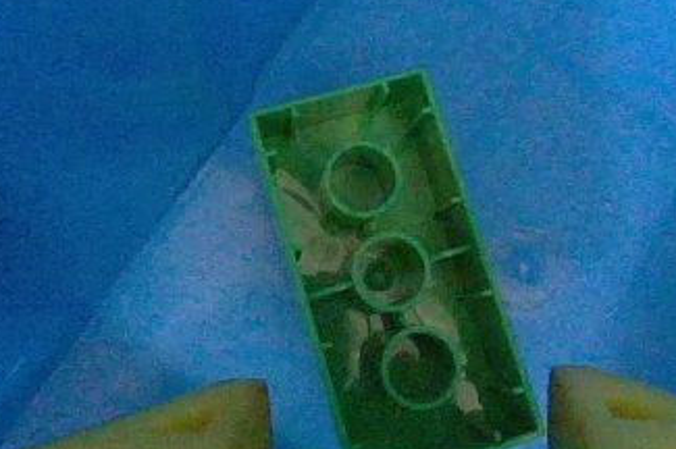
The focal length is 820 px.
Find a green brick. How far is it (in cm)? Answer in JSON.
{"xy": [429, 385], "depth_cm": 13.3}
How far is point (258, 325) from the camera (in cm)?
14.8
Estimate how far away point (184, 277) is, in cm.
14.8
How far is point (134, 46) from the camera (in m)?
0.088
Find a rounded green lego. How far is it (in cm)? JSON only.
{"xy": [392, 265], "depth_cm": 13.9}
